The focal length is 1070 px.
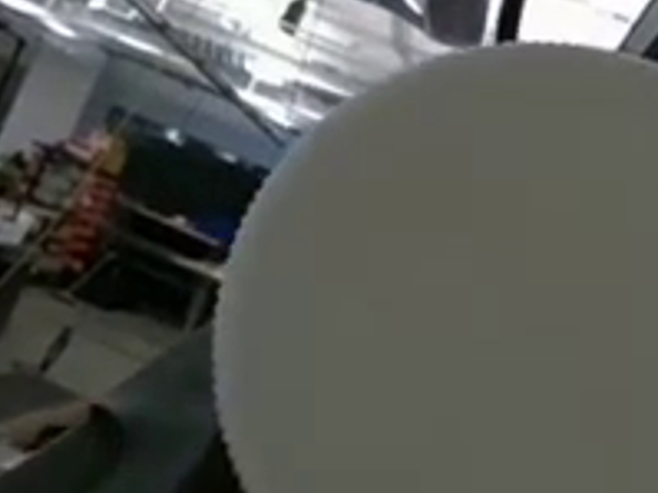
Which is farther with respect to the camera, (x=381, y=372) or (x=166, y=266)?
(x=166, y=266)

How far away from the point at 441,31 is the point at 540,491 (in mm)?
5407

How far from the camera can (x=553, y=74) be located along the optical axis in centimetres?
7.7

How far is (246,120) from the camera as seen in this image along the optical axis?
18.365 ft

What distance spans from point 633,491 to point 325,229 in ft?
0.087

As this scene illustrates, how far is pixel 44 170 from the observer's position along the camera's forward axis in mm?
5490

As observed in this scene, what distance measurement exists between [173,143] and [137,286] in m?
0.740

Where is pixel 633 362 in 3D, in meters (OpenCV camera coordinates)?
(0.020, 0.008, 0.070)

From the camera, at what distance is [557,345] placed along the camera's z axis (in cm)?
7.1

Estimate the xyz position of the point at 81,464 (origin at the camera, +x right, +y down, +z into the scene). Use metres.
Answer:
(-0.015, 0.013, 0.070)

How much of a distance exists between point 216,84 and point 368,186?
560.1 centimetres

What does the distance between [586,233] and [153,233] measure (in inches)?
216.11

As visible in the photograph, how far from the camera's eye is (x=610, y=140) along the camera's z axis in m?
0.075

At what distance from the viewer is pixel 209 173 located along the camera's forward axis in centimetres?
549.1

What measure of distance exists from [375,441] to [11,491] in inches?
0.88

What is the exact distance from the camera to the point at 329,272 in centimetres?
7.4

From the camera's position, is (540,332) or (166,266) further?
(166,266)

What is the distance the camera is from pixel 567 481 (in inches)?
2.69

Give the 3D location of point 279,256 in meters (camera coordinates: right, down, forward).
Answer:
(-0.003, 0.001, 0.074)

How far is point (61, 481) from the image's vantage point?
68mm
